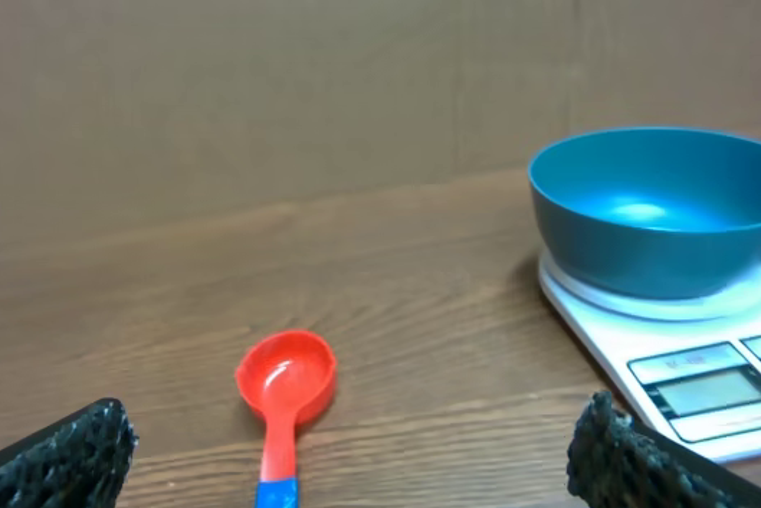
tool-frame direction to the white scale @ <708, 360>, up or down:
down
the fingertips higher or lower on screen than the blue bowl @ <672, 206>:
lower
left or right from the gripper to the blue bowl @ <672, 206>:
right
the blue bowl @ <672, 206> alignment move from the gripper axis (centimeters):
25 right; 5 down
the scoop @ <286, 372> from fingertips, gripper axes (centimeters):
5 left; 14 down; 19 forward
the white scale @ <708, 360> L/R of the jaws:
right
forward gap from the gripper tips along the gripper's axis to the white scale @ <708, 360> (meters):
0.15
